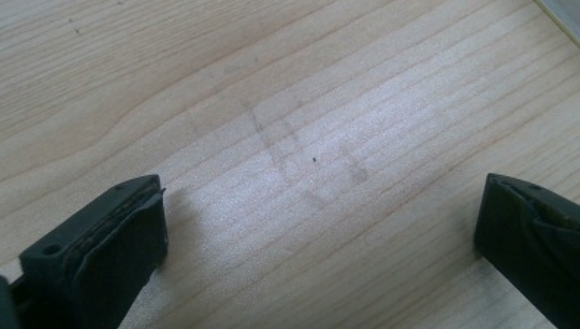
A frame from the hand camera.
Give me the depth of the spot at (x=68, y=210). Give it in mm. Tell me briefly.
The spot at (x=68, y=210) is at a depth of 99 millimeters.
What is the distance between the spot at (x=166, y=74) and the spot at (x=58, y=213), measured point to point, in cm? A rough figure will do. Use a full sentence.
A straight line from the spot at (x=166, y=74) to the spot at (x=58, y=213) would be 6 centimeters long.
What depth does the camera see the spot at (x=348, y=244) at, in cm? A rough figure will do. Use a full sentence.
Along the camera's viewing axis, the spot at (x=348, y=244) is 10 centimeters out.
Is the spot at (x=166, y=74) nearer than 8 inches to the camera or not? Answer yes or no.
yes
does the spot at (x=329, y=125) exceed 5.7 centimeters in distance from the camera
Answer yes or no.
yes
